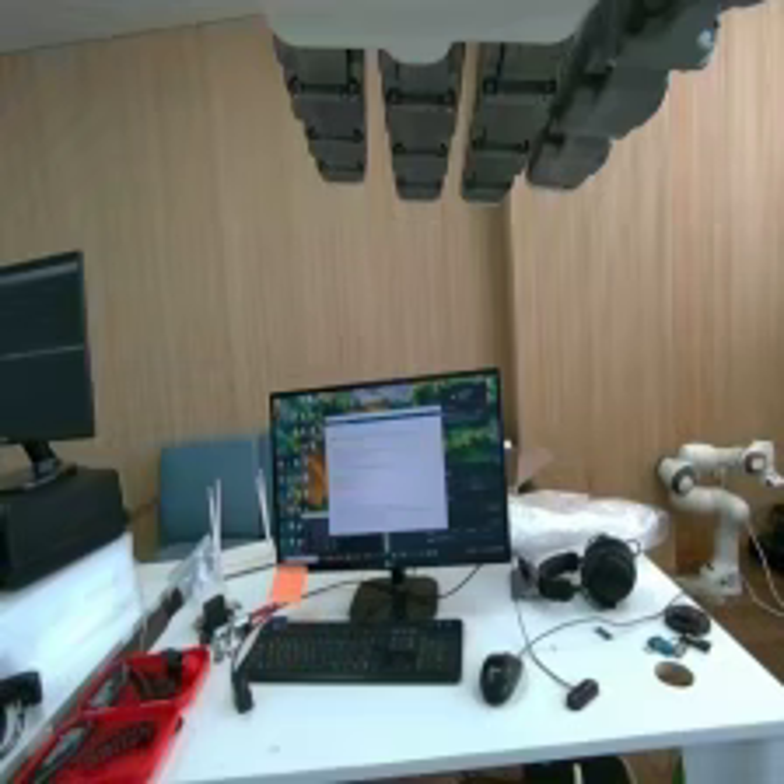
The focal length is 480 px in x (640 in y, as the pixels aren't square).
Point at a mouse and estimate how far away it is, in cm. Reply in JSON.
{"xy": [502, 673], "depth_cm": 82.3}
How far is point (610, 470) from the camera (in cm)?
267.4
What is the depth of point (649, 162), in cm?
263.0
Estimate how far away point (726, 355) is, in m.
2.739
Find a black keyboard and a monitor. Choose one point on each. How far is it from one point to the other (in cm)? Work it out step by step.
Black keyboard: pixel (288, 652), depth ~ 97.8 cm
Monitor: pixel (397, 477), depth ~ 110.2 cm
Difference across the image ~ 33.7 cm
Depth difference = 110.2 - 97.8 = 12.4 cm
Total distance = sqrt(difference across the image**2 + depth difference**2) = sqrt(33.7**2 + 12.4**2) = 35.9 cm
